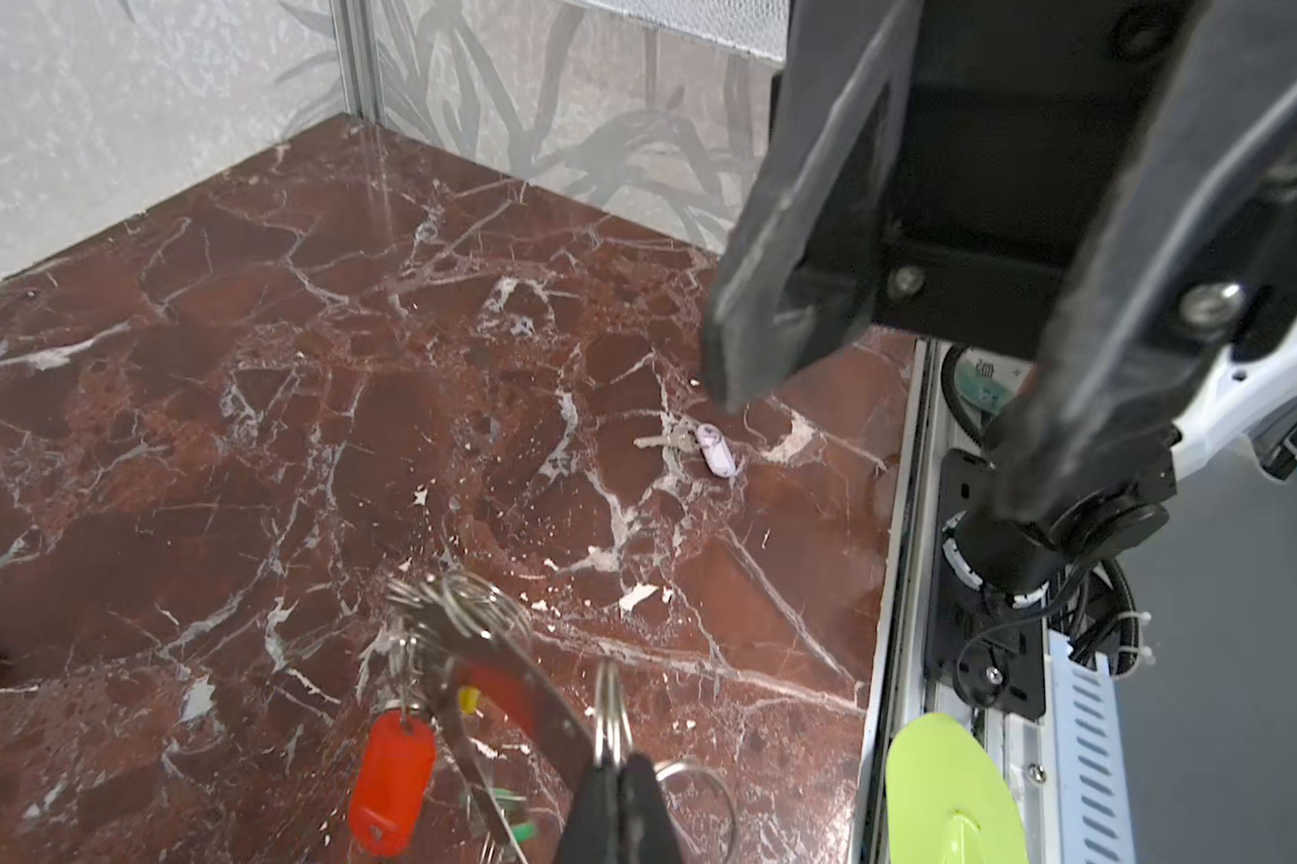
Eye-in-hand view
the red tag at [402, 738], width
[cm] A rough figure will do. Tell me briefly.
From the image, the width of the red tag at [402, 738] is estimated at 3 cm.
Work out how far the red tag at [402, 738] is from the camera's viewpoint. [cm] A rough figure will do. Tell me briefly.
The z-distance from the camera to the red tag at [402, 738] is 32 cm.
